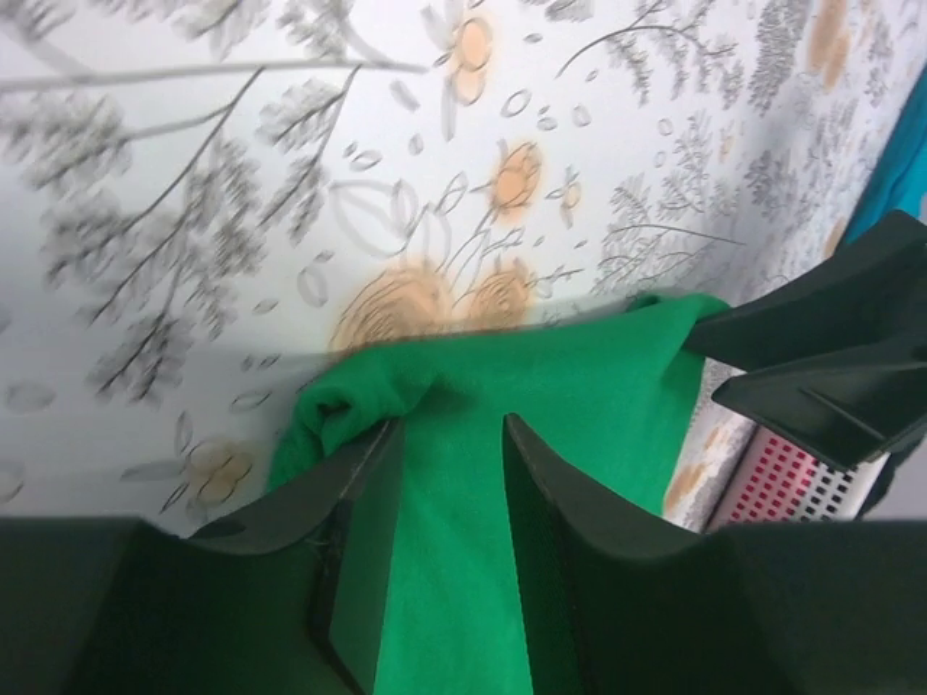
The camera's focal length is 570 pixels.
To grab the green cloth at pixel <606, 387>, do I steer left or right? right
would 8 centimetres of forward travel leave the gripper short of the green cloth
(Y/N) N
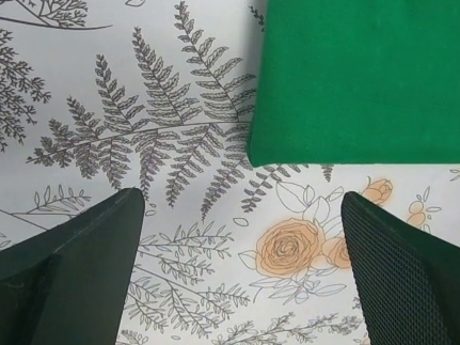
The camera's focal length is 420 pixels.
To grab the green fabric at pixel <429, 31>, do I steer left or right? right
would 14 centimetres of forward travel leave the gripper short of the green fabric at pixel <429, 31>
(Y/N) N
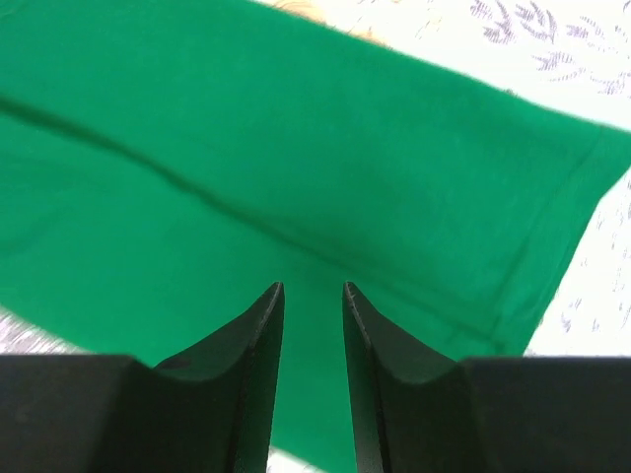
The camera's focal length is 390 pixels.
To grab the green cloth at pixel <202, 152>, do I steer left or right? left
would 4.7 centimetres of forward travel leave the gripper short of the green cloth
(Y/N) Y
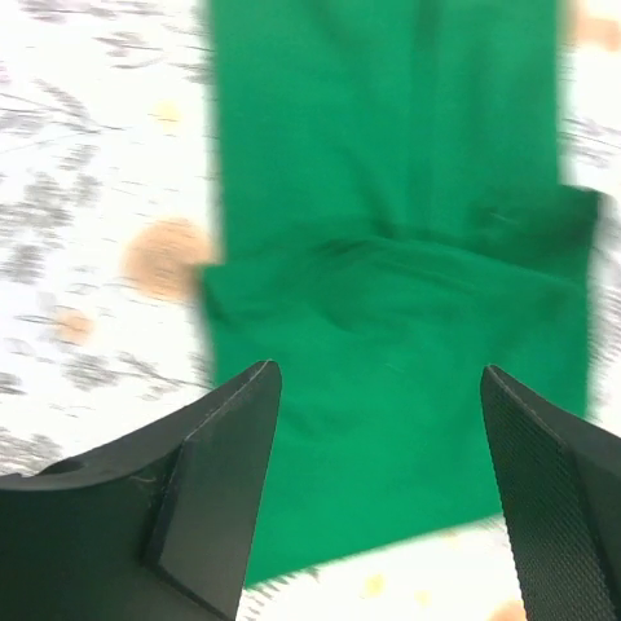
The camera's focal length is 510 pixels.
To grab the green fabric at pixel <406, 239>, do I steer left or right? right
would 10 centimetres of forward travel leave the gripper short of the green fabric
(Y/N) Y
